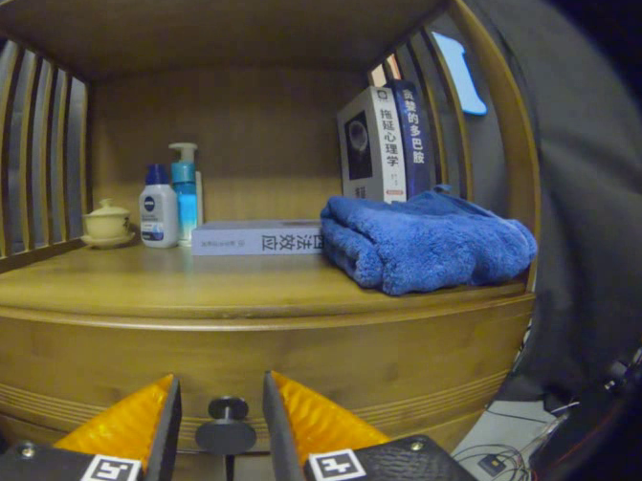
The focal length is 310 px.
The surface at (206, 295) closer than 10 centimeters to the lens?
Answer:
no
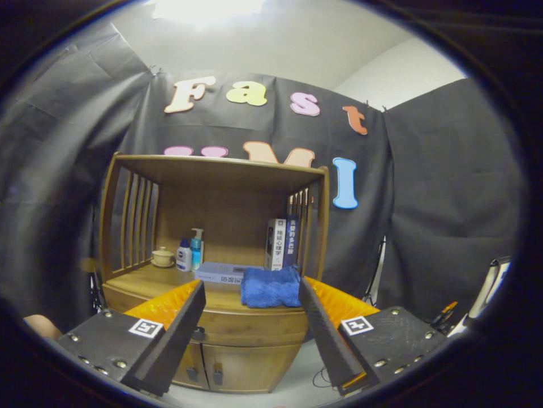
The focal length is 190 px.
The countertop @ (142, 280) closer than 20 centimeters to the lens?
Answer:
no
